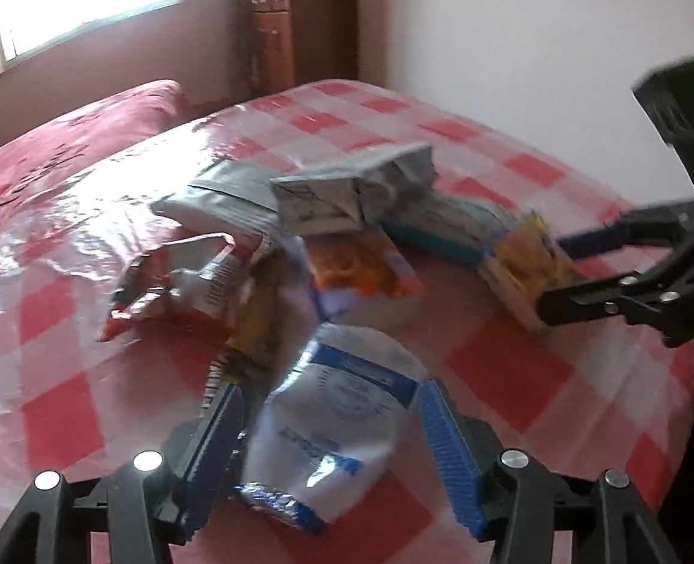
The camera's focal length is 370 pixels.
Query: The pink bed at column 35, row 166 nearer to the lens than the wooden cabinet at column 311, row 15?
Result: yes
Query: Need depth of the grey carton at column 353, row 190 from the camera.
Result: 17.2 centimeters
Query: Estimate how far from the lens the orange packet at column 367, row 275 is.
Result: 18.7 centimeters
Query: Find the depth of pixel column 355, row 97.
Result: 48.7 centimeters
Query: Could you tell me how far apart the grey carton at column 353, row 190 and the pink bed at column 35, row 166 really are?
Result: 102.1 centimeters
